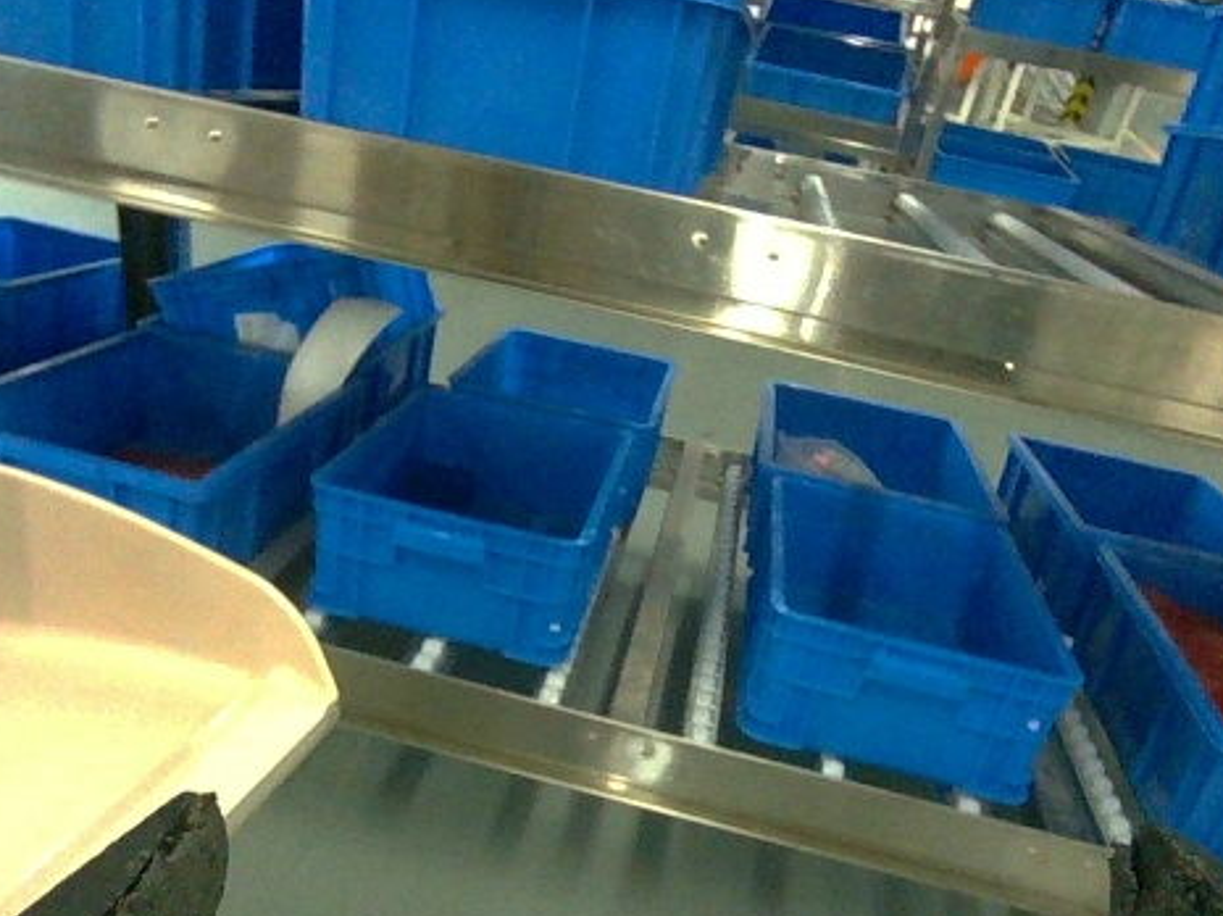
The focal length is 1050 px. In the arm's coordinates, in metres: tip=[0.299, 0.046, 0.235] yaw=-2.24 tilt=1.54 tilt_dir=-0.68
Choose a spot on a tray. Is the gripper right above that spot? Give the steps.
Tray: at (101, 669)
Spot straight below the gripper: below the image
Error right in the image ≈ -0.129 m
Error up in the image ≈ 0.160 m
Image right, in the arm's axes = (cos(yaw), sin(yaw)) = (cos(-2.24), sin(-2.24)) = (-0.620, -0.784)
Image up, in the arm's axes = (-sin(yaw), cos(yaw)) = (0.784, -0.620)
Move = error right × image right + error up × image up = -0.129 × (-0.620, -0.784) + 0.160 × (0.784, -0.620) = (0.205, 0.002) m
New position = tip + move = (0.299, 0.046) + (0.205, 0.002) = (0.504, 0.048) m
Length of the move = √(0.205² + 0.002²) = 0.205 m
Lined up (within 0.02 m)? 0.205 ≥ 0.02, so no
